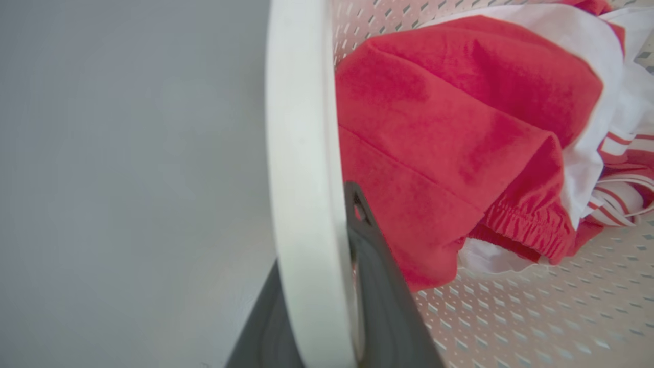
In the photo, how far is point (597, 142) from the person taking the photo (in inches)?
5.43

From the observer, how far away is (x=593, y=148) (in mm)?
140

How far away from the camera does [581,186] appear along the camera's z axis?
0.502ft

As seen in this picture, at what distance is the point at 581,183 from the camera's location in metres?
0.152

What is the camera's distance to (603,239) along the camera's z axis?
18.6cm

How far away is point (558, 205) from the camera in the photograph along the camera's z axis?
0.495 feet

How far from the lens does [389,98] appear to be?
126 mm
